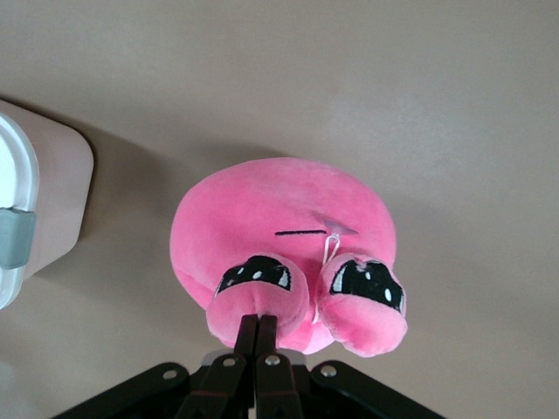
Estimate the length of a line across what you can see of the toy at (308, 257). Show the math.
True span ≈ 15.1 cm
Endpoints: (171, 257), (394, 257)
Span in the image = 394 - 171 = 223 px
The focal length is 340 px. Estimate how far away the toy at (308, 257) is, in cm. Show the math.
Distance from the camera = focal length × true span / span in the image = 340 × 15.1 / 223 = 23.0 cm
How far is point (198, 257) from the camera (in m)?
0.22
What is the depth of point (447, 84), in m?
0.41
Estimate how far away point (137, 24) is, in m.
0.43
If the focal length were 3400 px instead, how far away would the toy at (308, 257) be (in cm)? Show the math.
Distance from the camera = focal length × true span / span in the image = 3400 × 15.1 / 223 = 230.2 cm
